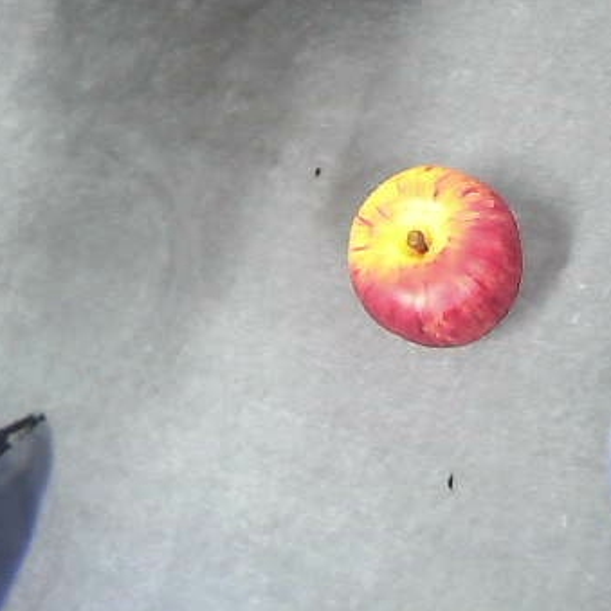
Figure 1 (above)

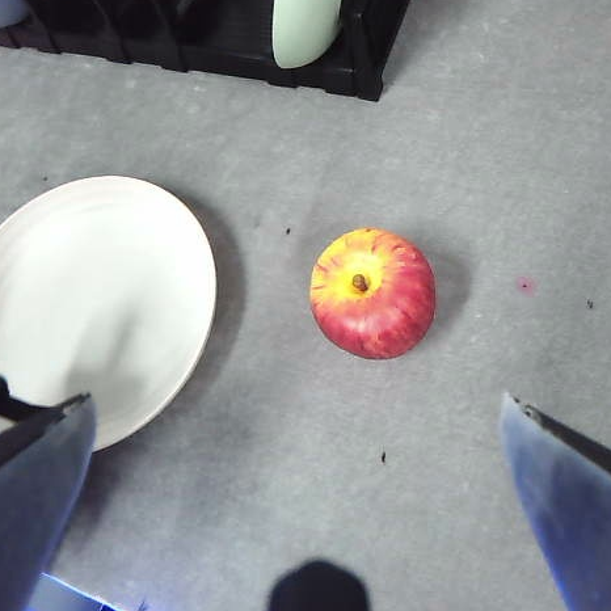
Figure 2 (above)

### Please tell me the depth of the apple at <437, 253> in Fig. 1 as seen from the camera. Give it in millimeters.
The camera is separated from the apple at <437, 253> in Fig. 1 by 313 millimetres.

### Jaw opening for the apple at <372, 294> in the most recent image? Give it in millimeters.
The true width of the apple at <372, 294> in the most recent image is 68 millimetres.

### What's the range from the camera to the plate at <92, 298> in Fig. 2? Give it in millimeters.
Along the camera's viewing axis, the plate at <92, 298> in Fig. 2 is 428 millimetres out.

